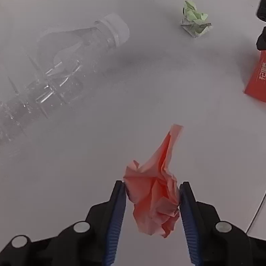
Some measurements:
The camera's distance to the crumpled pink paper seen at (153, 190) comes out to 4.0 inches.
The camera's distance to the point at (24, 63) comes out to 5.4 inches.
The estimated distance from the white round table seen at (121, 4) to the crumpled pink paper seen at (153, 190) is 9.3 inches.
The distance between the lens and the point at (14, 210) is 6.1 inches.
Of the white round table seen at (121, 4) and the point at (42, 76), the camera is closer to the point at (42, 76).
